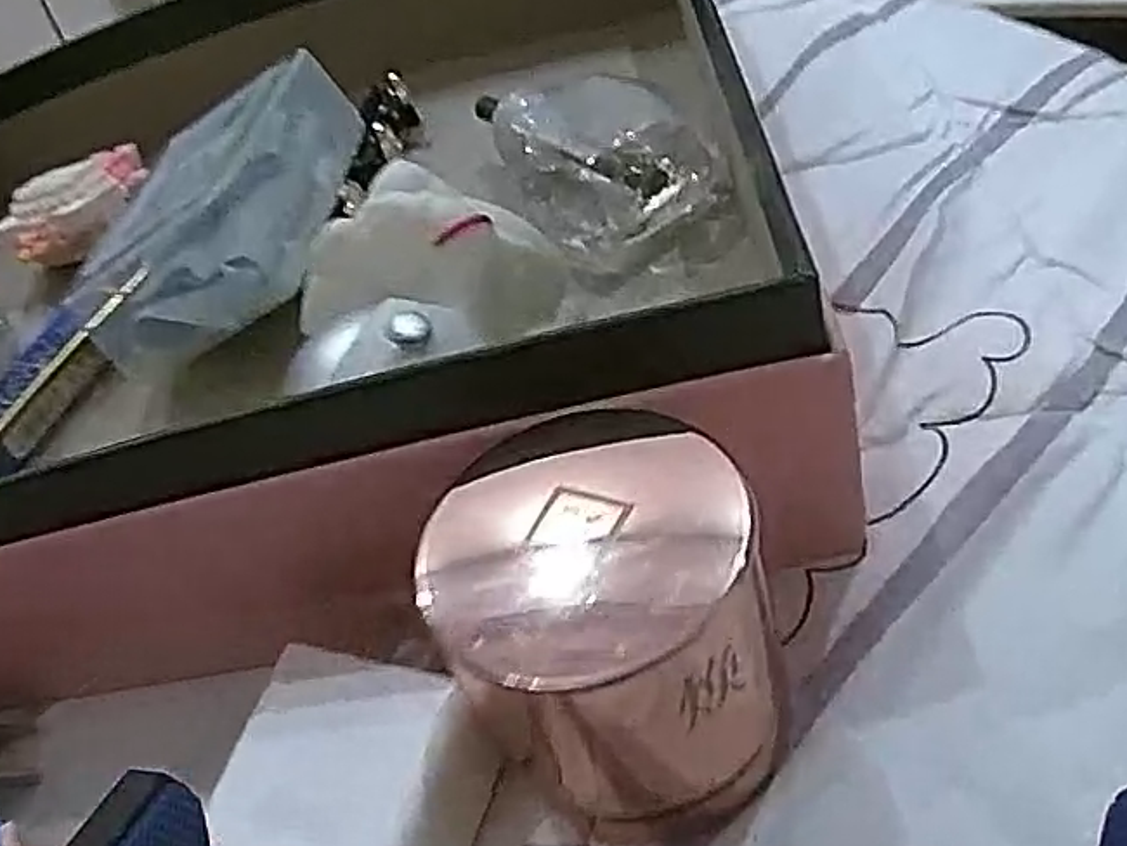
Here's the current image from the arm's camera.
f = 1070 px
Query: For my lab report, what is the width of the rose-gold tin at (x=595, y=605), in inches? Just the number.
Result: 1.6
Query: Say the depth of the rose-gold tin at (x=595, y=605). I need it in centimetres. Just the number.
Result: 13.3
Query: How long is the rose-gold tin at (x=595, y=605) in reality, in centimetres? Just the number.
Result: 6.5
